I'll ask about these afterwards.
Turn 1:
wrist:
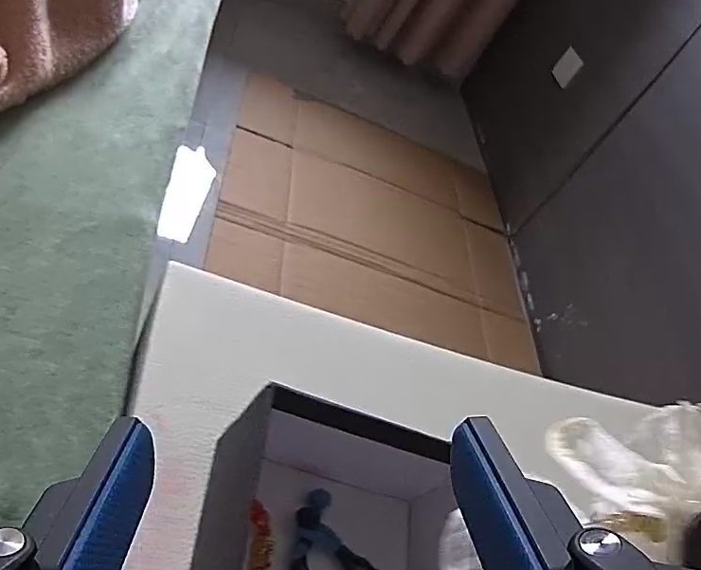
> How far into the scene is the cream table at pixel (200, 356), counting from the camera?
10.2 inches
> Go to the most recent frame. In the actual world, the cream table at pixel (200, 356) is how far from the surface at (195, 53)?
11.2 inches
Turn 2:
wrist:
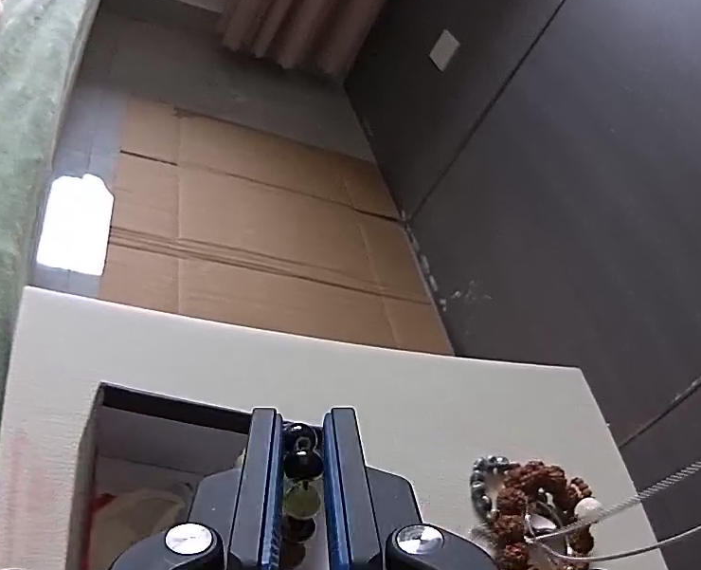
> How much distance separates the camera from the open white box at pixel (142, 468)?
9.4 inches
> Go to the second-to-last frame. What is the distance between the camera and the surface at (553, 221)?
47.1 inches
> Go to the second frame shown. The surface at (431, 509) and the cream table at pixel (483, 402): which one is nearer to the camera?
the surface at (431, 509)
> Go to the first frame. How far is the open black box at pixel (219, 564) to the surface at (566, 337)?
39.8 inches
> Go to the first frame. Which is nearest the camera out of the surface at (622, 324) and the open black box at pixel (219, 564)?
the open black box at pixel (219, 564)
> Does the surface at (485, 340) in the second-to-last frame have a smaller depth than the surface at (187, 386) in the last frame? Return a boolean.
false
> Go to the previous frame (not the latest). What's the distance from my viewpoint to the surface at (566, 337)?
42.1 inches
